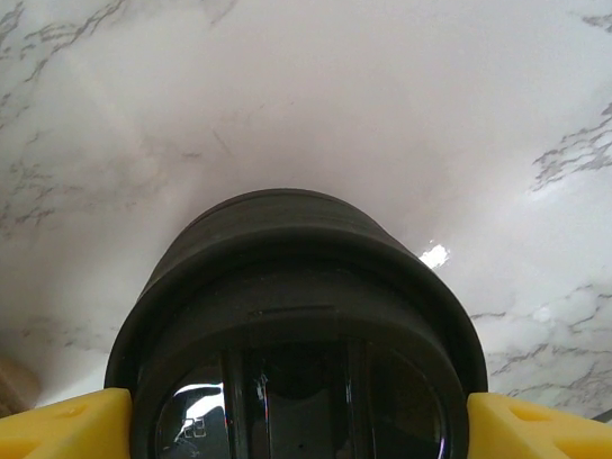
(1) What's the distance to the black lid seen at [297, 296] from the camera position?
Solution: 3.4 inches
(2) In terms of distance from the camera, does the point at [414, 435] exceed the point at [385, 70]? (Y/N)
Solution: N
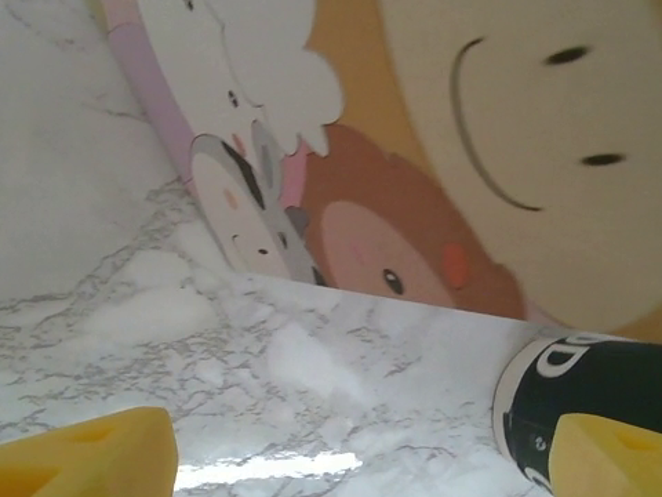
(3) What's the distance to the black-and-white cylinder seen at [651, 405] from the camera position?
Solution: 6.5 inches
(4) In terms of distance from the camera, does the point at [239, 112] exceed the point at [418, 428]? (Y/N)
Solution: N
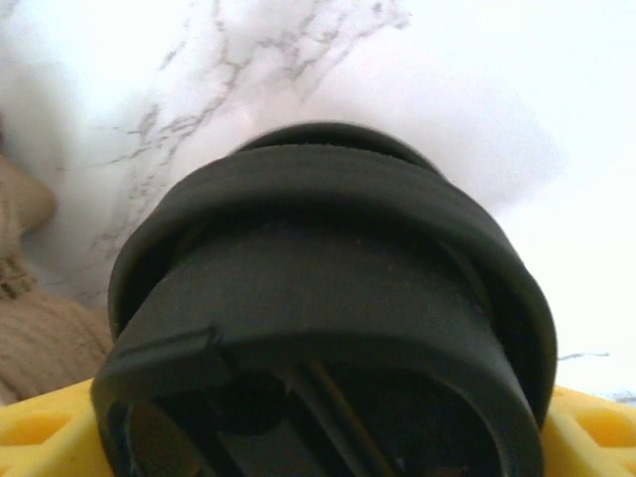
(5) What's the distance to the lid seen at [328, 298] from the camera position?
Solution: 2.1 inches
(6) In terms of distance from the camera, does the point at [227, 225] exceed the point at [79, 46]? (Y/N)
Solution: N
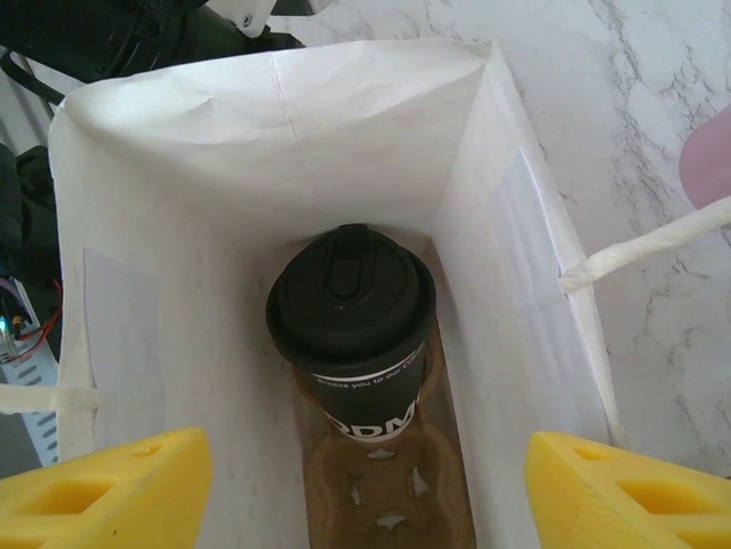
(7) What's the distance to the point at [42, 60] from the camera position?
Solution: 6.7 inches
(8) In terms of distance from the camera, does the paper bag seen at [286, 103] exceed the point at [618, 94]? (Y/N)
Solution: N
